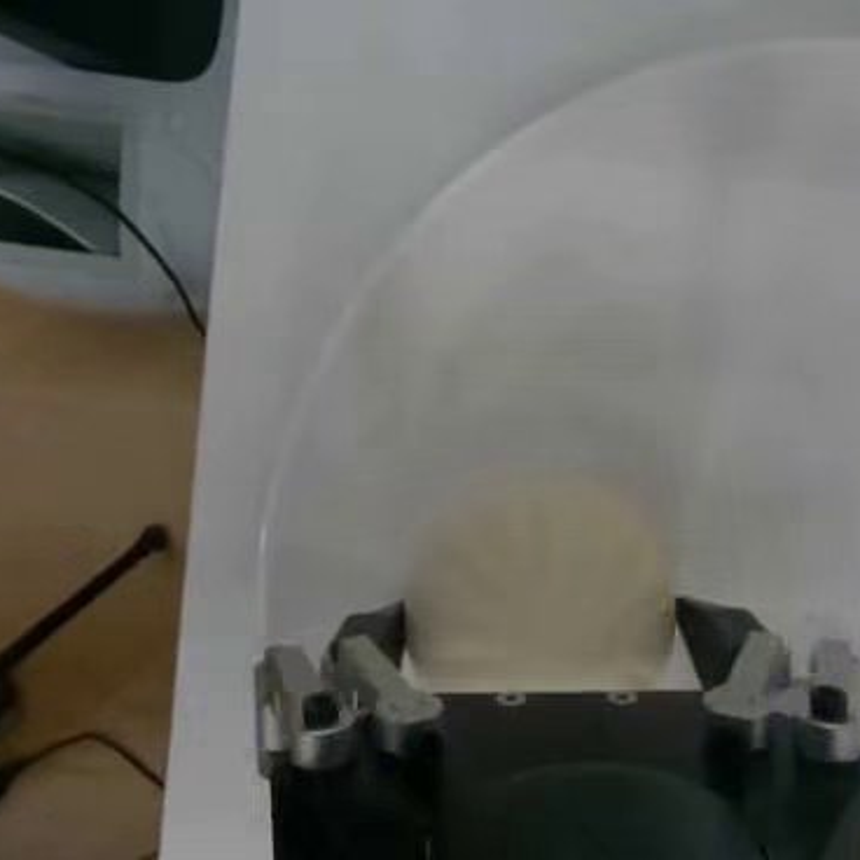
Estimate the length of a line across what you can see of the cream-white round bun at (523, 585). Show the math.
Physical span ≈ 8.0 cm
Opposite edges: (407, 588), (669, 582)
Span in pixels = sqrt((669 - 407)^2 + (588 - 582)^2) = 262 px
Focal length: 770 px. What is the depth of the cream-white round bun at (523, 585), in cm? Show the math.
Depth = focal length * physical span / span in pixels = 770 * 8.0 / 262 = 23.5 cm
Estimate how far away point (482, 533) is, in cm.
23.6
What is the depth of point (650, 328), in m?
0.227
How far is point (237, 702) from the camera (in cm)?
24.3
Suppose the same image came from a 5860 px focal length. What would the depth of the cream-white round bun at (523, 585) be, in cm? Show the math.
Depth = focal length * physical span / span in pixels = 5860 * 8.0 / 262 = 178.9 cm
